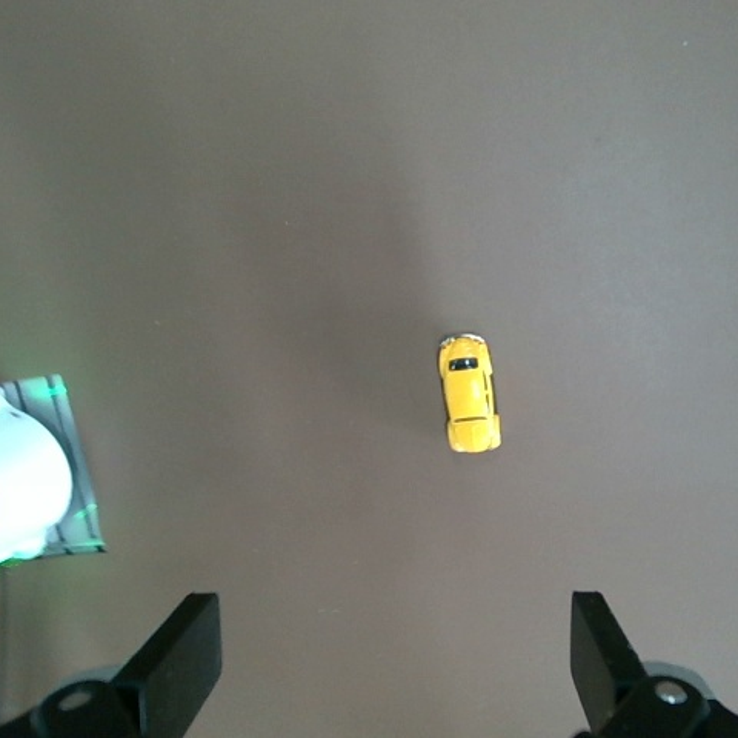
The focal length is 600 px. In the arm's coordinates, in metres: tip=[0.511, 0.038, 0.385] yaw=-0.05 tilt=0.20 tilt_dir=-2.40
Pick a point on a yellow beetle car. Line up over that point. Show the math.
Yellow beetle car: pixel (463, 357)
Spot straight below the gripper: (482, 350)
Offset right in the picture ≈ -0.016 m
Offset up in the picture ≈ -0.005 m
Picture right, in the arm's axes = (cos(yaw), sin(yaw)) = (cos(-0.05), sin(-0.05)) = (0.999, -0.050)
Picture up, in the arm's axes = (-sin(yaw), cos(yaw)) = (0.050, 0.999)
Move = offset right * picture right + offset up * picture up = -0.016 * (0.999, -0.050) + (-0.005) * (0.050, 0.999) = (-0.016, -0.004) m
Target = tip + move = (0.511, 0.038) + (-0.016, -0.004) = (0.495, 0.034) m
Distance to move = sqrt((-0.016)^2 + (-0.004)^2) = 0.016 m
Lined up before moving (within 0.02 m)? 0.016 < 0.02, so yes
